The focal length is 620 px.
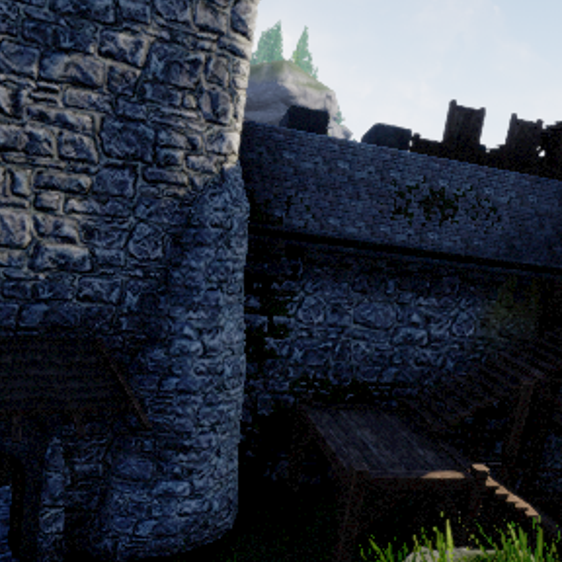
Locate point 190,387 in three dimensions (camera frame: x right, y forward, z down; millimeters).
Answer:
(-2013, 14166, 2415)

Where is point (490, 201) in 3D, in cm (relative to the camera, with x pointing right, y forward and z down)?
(608, 1776, -227)

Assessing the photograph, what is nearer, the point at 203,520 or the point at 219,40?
the point at 219,40

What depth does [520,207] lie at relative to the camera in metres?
18.0

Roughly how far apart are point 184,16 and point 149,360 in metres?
7.31

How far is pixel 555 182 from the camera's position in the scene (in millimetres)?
18151

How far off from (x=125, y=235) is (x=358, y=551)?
950 centimetres

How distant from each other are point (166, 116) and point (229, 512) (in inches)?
375

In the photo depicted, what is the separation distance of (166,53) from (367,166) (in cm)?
606

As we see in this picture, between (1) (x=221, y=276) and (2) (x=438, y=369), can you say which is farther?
(2) (x=438, y=369)

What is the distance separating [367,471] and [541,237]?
982 cm

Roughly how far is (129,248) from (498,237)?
10.6 metres

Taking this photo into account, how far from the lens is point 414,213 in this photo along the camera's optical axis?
1726cm

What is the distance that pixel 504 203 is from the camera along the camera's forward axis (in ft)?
58.7

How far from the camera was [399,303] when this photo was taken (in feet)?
60.0

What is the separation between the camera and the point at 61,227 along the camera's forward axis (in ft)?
42.7

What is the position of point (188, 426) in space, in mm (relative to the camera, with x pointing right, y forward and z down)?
(-2081, 14297, 3332)

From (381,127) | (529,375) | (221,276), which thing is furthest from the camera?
(381,127)

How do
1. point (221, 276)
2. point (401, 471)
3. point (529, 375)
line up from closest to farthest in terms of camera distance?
point (401, 471) < point (221, 276) < point (529, 375)

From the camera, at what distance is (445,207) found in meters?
17.4

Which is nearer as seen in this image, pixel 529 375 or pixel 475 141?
pixel 529 375

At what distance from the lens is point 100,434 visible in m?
14.3

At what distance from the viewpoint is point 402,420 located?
1648cm
